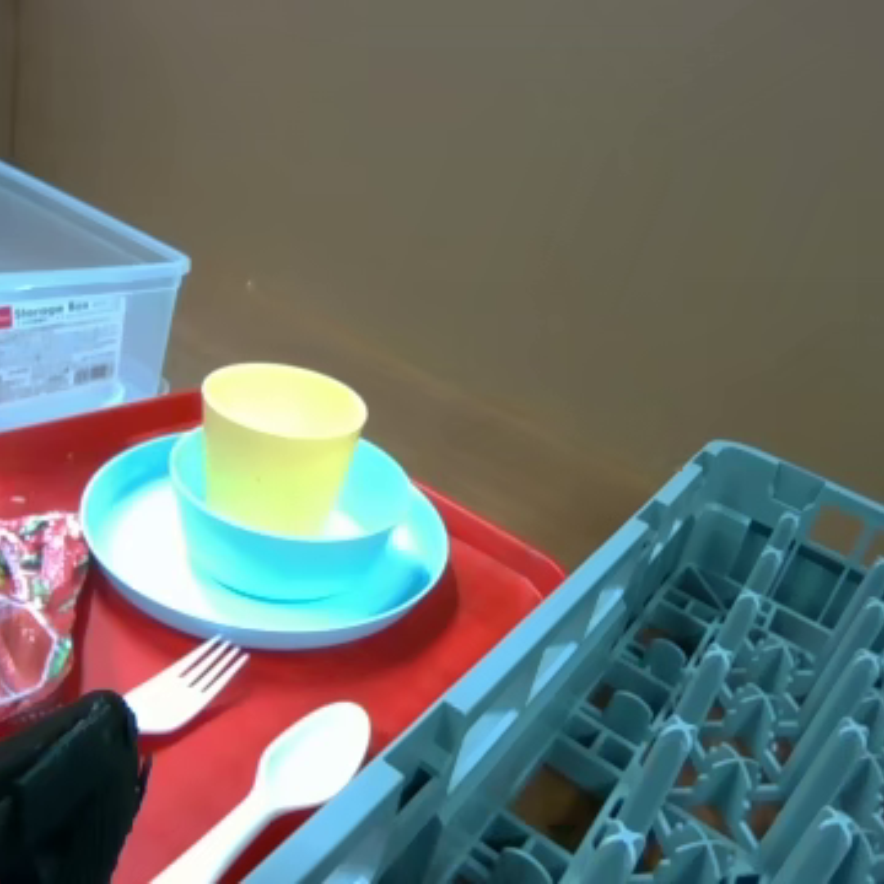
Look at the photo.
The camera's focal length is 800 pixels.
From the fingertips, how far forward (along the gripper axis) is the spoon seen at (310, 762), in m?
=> 0.148
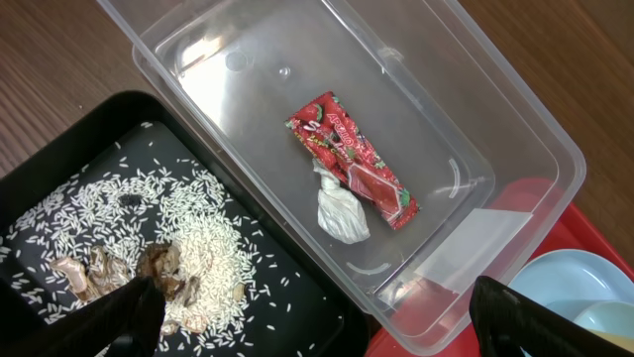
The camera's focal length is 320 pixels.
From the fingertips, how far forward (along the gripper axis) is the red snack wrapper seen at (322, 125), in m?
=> 0.202
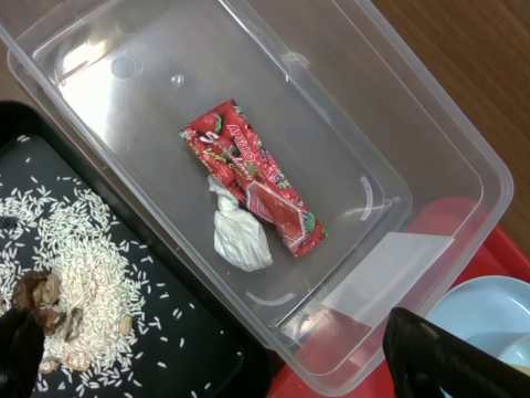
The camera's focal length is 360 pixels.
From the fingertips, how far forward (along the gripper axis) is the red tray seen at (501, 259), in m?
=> 0.201
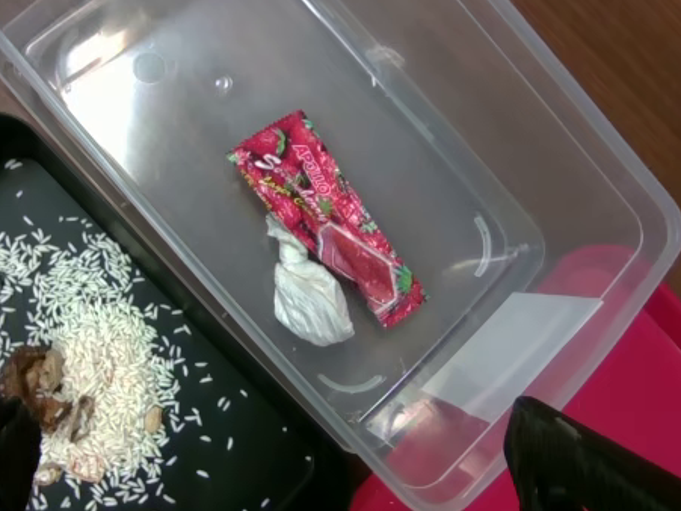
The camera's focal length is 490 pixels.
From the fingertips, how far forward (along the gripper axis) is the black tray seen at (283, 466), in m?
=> 0.124
